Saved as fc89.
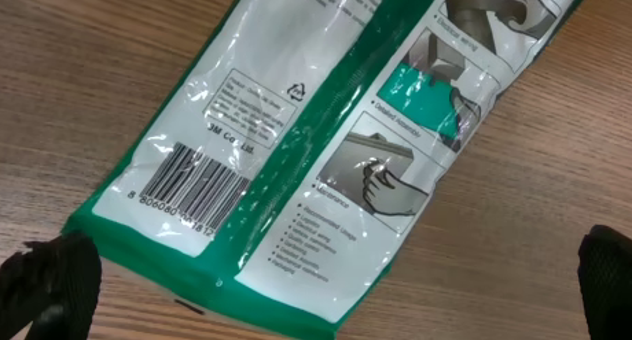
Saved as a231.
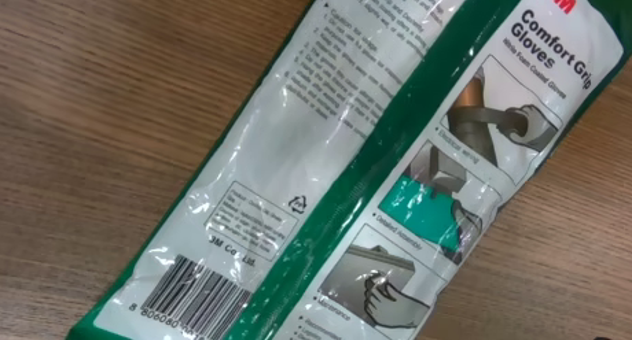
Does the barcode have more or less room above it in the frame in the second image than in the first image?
more
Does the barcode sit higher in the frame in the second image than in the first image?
no
